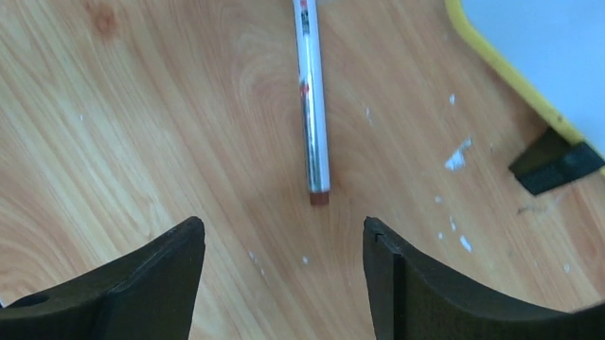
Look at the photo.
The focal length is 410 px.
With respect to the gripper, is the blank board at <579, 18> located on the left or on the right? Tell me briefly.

Looks like right.

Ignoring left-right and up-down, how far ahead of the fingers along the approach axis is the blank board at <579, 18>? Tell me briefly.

Around 1.8 inches forward.

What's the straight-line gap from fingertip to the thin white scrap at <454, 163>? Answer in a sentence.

The gap is 3.7 inches.

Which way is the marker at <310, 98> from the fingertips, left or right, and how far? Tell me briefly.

Probably 0.4 inches to the right.

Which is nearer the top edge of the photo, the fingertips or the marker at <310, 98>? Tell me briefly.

The marker at <310, 98> is nearer the top of the photo than the fingertips.

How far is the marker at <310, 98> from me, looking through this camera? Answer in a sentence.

Its depth is about 7.1 inches.

